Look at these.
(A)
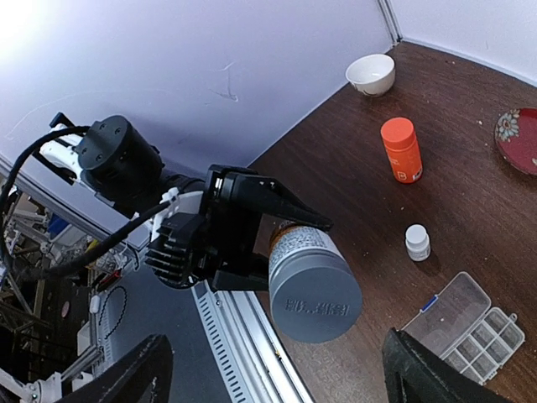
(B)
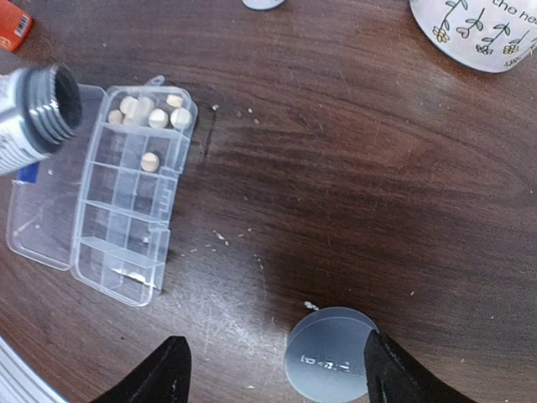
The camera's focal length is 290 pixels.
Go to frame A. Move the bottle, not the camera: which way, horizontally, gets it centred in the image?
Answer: Left
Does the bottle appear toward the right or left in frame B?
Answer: Left
